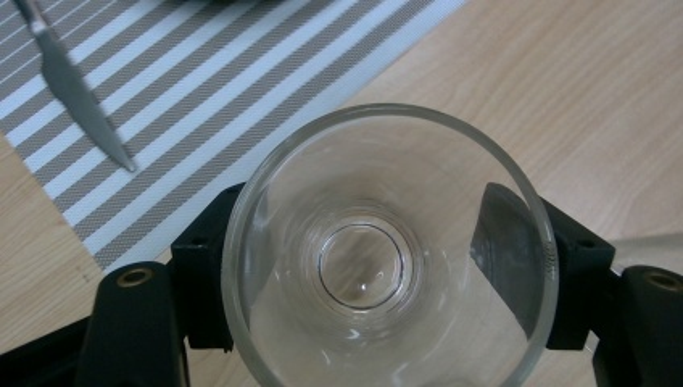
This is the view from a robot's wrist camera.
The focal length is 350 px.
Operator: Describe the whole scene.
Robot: A clear glass is seen from above between the black fingers of a gripper, over a light wood-look surface. A grey and white striped placemat lies at the upper left, with a knife resting on it.
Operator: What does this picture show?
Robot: It shows a gripper's black fingers on either side of a clear glass, with a striped placemat and a knife on the table nearby.
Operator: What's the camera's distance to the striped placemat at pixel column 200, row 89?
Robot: Roughly 22.4 cm
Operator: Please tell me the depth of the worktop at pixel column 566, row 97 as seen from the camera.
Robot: Roughly 21.6 cm
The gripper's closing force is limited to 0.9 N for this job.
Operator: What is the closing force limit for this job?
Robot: 0.9 N
